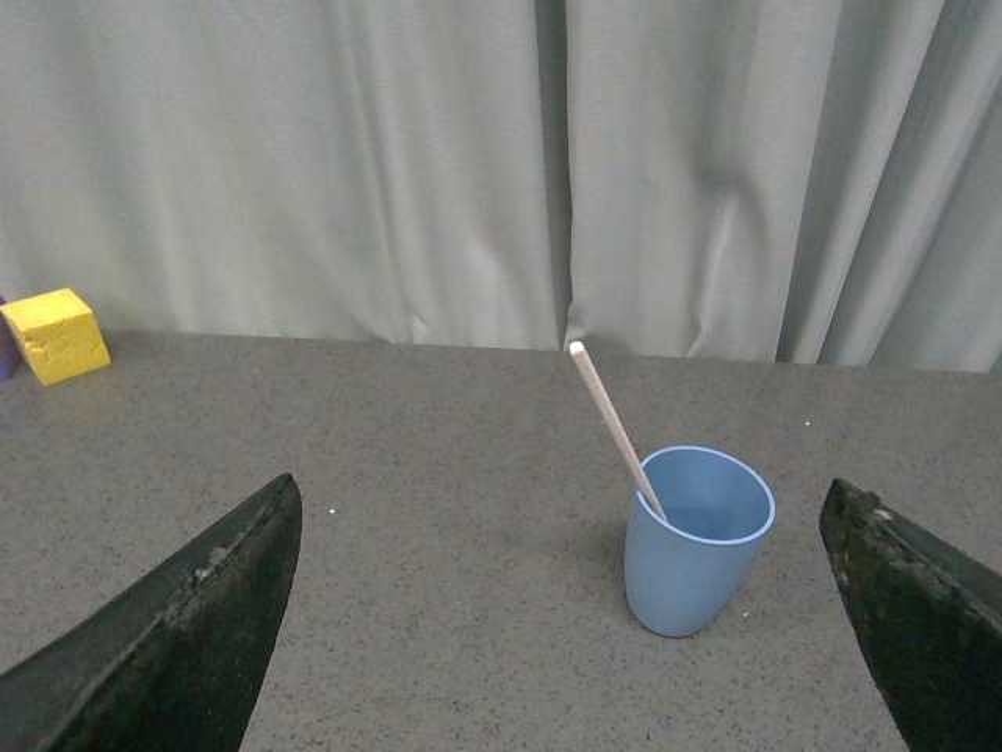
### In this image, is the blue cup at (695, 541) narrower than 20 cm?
Yes

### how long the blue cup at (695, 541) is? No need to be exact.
12 cm

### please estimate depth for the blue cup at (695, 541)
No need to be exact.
32 cm

